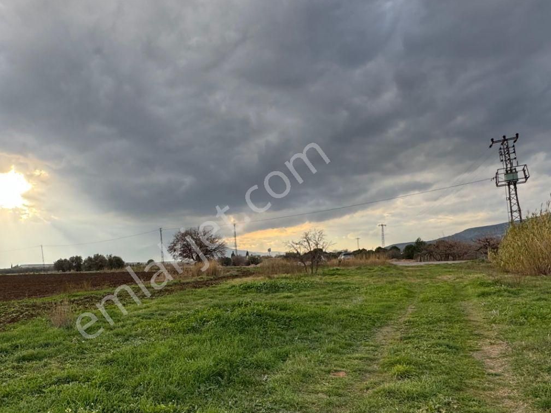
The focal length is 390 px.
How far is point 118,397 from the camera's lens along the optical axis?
440cm

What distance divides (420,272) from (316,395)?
26.3m

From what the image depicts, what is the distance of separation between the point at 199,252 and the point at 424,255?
2830 centimetres

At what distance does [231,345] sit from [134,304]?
846cm

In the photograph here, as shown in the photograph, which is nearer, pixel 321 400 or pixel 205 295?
pixel 321 400

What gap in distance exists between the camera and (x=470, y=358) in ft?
22.3

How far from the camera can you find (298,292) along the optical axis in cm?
1636

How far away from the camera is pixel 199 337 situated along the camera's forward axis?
7.25 m

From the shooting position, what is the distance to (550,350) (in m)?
6.92

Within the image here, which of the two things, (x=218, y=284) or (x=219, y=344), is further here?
(x=218, y=284)

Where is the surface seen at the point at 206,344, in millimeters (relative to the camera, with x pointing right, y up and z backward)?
(-1316, -2584, -6689)

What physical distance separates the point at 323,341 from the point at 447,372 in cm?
251

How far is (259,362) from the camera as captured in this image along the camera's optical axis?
20.3 ft

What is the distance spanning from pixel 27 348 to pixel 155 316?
12.8 ft

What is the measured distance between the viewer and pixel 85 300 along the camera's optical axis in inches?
641

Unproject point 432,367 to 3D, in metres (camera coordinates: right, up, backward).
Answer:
(2.26, -2.51, -6.11)

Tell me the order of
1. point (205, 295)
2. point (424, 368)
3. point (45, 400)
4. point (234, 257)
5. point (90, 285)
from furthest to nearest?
1. point (234, 257)
2. point (90, 285)
3. point (205, 295)
4. point (424, 368)
5. point (45, 400)

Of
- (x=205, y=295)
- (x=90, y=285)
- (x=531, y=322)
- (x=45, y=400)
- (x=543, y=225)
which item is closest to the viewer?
(x=45, y=400)

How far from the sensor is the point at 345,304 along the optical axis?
12.4m

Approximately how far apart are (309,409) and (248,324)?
156 inches

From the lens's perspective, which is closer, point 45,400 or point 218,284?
point 45,400

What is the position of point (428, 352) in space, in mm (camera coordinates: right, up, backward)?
(2518, -2622, -7028)

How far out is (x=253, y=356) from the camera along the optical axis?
641cm
